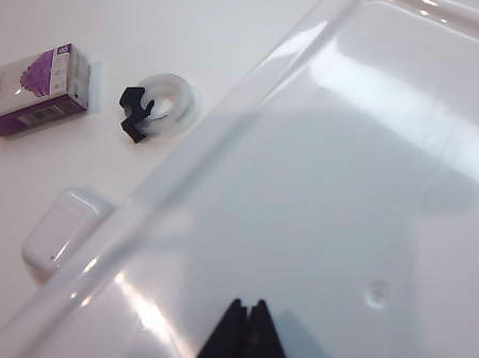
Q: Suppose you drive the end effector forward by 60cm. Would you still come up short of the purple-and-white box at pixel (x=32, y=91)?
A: no
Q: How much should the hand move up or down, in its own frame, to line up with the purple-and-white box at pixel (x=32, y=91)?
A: down 8.2cm
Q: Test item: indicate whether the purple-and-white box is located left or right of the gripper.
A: left
